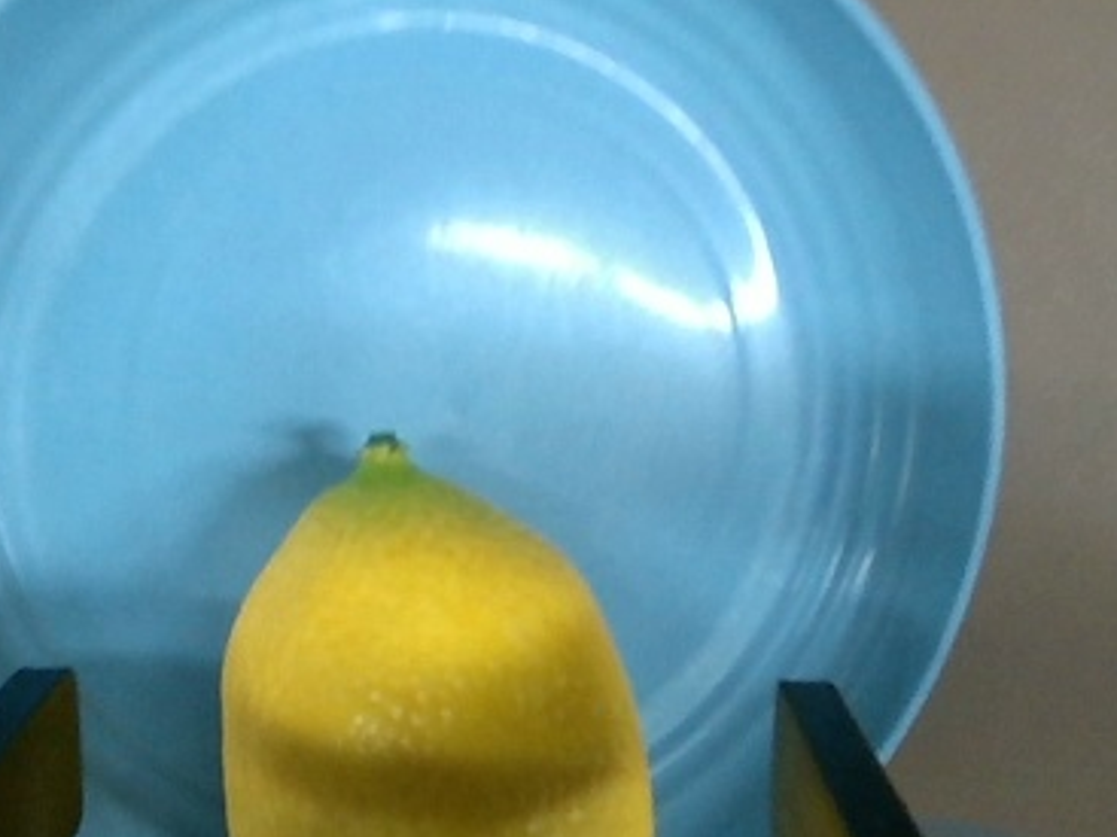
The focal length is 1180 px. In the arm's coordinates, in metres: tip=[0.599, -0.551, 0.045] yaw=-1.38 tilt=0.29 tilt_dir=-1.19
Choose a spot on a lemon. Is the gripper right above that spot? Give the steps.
Lemon: pixel (436, 762)
Going straight down, the gripper lands at: (428, 736)
Error right in the picture ≈ -0.002 m
Error up in the picture ≈ 0.001 m
Picture right, in the arm's axes = (cos(yaw), sin(yaw)) = (cos(-1.38), sin(-1.38)) = (0.190, -0.982)
Picture up, in the arm's axes = (-sin(yaw), cos(yaw)) = (0.982, 0.190)
Move = error right × picture right + error up × picture up = -0.002 × (0.190, -0.982) + 0.001 × (0.982, 0.190) = (0.001, 0.002) m
Target = tip + move = (0.599, -0.551) + (0.001, 0.002) = (0.600, -0.549) m
Length of the move = √(0.001² + 0.002²) = 0.002 m
Lined up (within 0.02 m)? 0.002 < 0.02, so yes
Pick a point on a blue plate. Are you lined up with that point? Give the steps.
Blue plate: pixel (455, 126)
Going straight down, the gripper lands at: (428, 736)
Error right in the picture ≈ 0.015 m
Error up in the picture ≈ 0.089 m
Picture right, in the arm's axes = (cos(yaw), sin(yaw)) = (cos(-1.38), sin(-1.38)) = (0.190, -0.982)
Picture up, in the arm's axes = (-sin(yaw), cos(yaw)) = (0.982, 0.190)
Move = error right × picture right + error up × picture up = 0.015 × (0.190, -0.982) + 0.089 × (0.982, 0.190) = (0.090, 0.002) m
Target = tip + move = (0.599, -0.551) + (0.090, 0.002) = (0.689, -0.549) m
Length of the move = √(0.090² + 0.002²) = 0.090 m
Lined up (within 0.02 m)? 0.090 ≥ 0.02, so no
